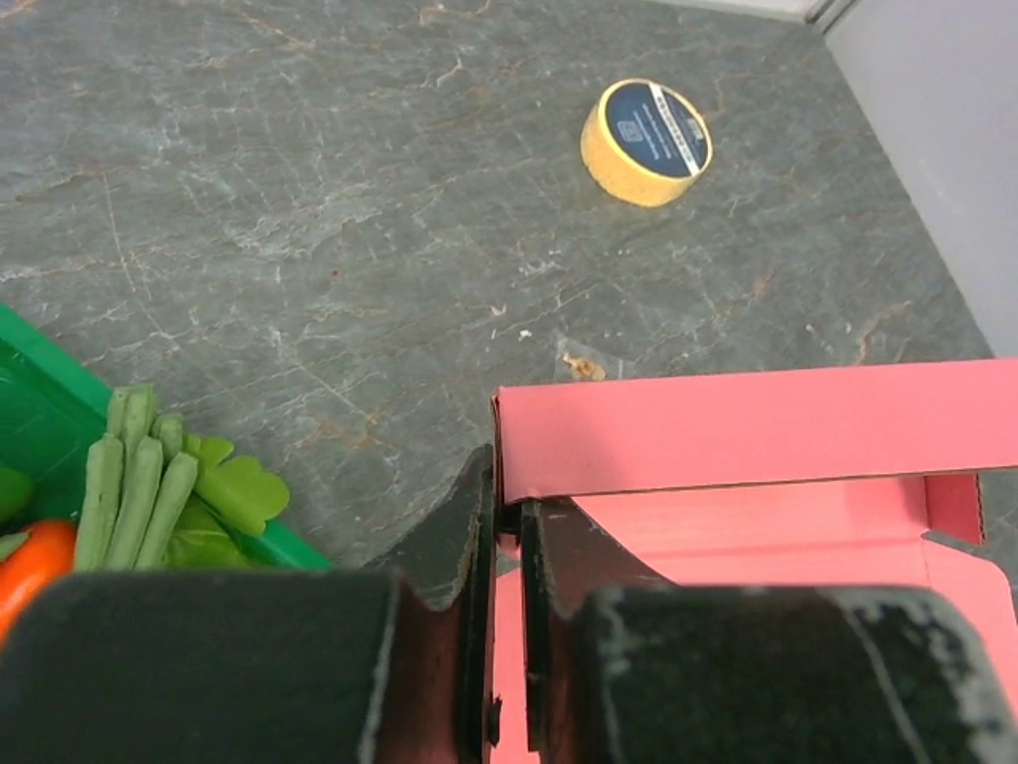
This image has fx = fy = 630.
Prompt: With axes x right, y down, z forward, give the vector in mm that goes from the camera to the yellowish tape roll.
Response: [100, -190, 491]

